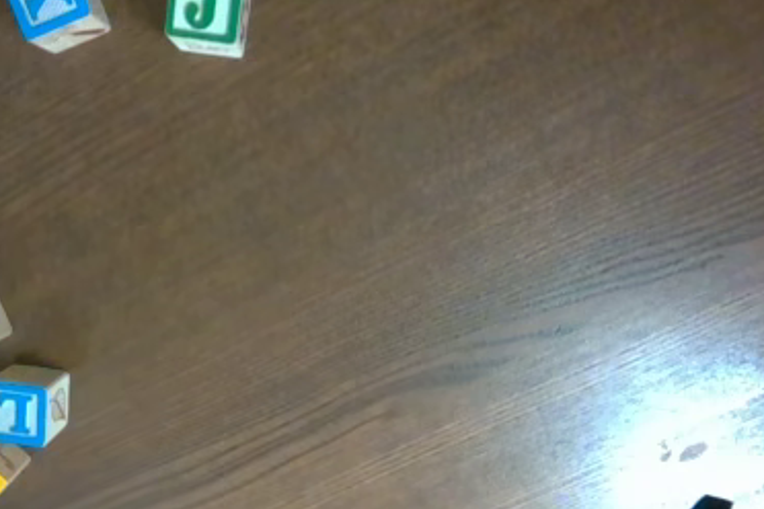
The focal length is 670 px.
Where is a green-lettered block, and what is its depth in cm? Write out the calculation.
Pixel: (210, 5)
Endpoints: (168, 4), (247, 14)
Span in the image = sqrt((247 - 168)^2 + (14 - 4)^2) = 80 px
Real span ≈ 3.3 cm
Depth = focal length * real span / span in the image = 670 * 3.3 / 80 = 27.6 cm
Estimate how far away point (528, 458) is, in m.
0.342
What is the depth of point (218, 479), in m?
0.352
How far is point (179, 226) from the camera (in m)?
0.325
